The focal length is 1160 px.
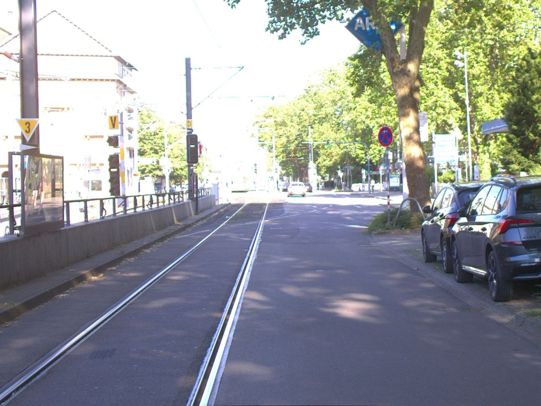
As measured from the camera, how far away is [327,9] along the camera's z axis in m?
41.5

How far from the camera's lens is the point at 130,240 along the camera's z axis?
2635 centimetres

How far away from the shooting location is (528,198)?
13973 mm

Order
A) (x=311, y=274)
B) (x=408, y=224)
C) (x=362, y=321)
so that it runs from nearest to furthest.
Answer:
(x=362, y=321) < (x=311, y=274) < (x=408, y=224)

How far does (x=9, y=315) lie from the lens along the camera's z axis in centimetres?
1271

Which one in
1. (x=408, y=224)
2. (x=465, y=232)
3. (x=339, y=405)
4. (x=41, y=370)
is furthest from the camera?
(x=408, y=224)

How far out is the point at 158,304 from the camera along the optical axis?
1423 centimetres

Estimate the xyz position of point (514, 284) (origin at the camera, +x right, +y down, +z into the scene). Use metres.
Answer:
(2.99, 0.99, 14.18)

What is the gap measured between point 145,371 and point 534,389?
3001 mm

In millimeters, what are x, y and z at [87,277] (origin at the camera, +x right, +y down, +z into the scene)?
(-2768, 1120, 17576)

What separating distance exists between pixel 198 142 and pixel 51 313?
1505 inches

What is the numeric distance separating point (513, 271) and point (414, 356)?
15.7ft

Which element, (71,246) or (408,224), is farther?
(408,224)

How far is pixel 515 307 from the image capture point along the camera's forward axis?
13.4m

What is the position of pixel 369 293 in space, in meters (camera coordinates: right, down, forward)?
(1.30, 1.18, 15.16)

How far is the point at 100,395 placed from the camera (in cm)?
806

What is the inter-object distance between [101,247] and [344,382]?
47.2ft

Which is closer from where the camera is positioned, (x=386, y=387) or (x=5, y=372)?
(x=386, y=387)

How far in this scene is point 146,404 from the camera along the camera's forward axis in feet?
25.5

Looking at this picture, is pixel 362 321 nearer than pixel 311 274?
Yes

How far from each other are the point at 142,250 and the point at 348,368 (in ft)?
50.8

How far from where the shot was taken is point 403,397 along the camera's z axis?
787cm

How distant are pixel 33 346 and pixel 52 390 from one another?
2324mm
